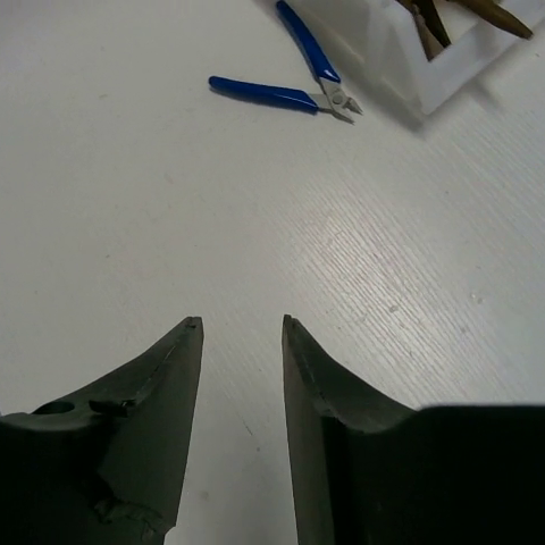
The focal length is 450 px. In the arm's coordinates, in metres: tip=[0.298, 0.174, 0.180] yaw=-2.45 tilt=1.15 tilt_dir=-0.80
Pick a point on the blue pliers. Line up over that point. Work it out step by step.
Blue pliers: pixel (334, 101)
Spot straight below the gripper: (288, 362)
Gap right in the picture ≈ 0.037 m
Gap up in the picture ≈ 0.194 m
Picture right, in the arm's axes = (cos(yaw), sin(yaw)) = (cos(-2.45), sin(-2.45)) = (-0.770, -0.638)
Picture up, in the arm's axes = (-sin(yaw), cos(yaw)) = (0.638, -0.770)
Move = gap right × picture right + gap up × picture up = 0.037 × (-0.770, -0.638) + 0.194 × (0.638, -0.770) = (0.095, -0.173) m
New position = tip + move = (0.298, 0.174) + (0.095, -0.173) = (0.393, 0.001) m
Length of the move = √(0.095² + (-0.173)²) = 0.197 m
Lined up before the move (within 0.02 m)? 0.197 ≥ 0.02, so no
